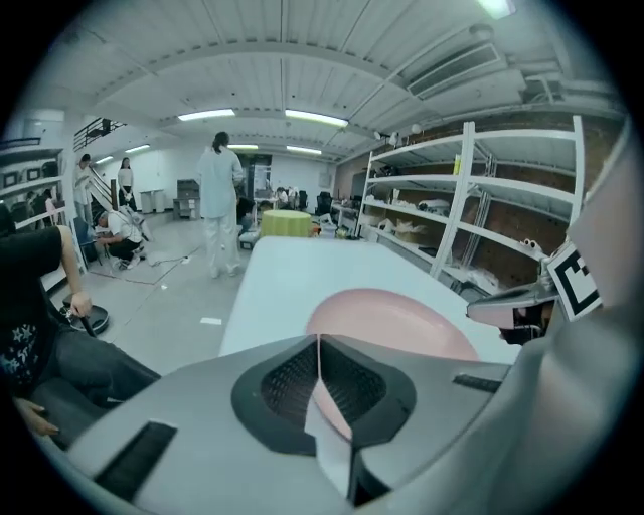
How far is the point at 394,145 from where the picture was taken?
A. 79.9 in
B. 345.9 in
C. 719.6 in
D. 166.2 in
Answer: A. 79.9 in
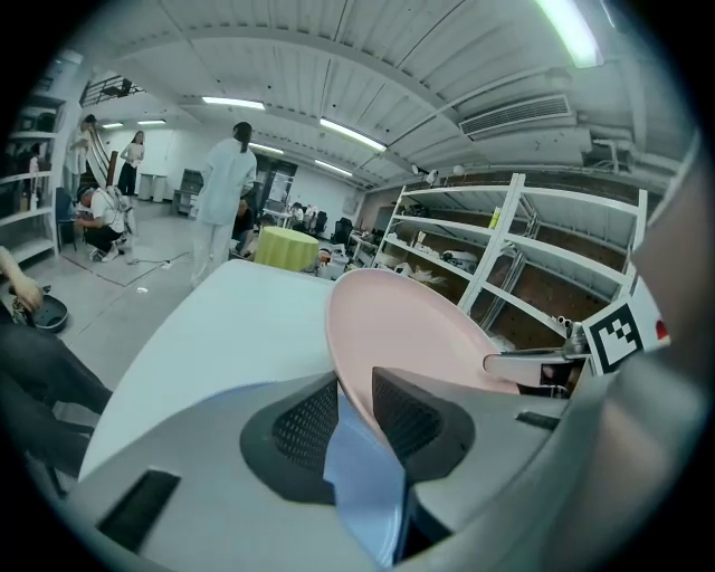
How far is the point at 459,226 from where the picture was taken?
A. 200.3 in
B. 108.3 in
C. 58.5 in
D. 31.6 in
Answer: C. 58.5 in
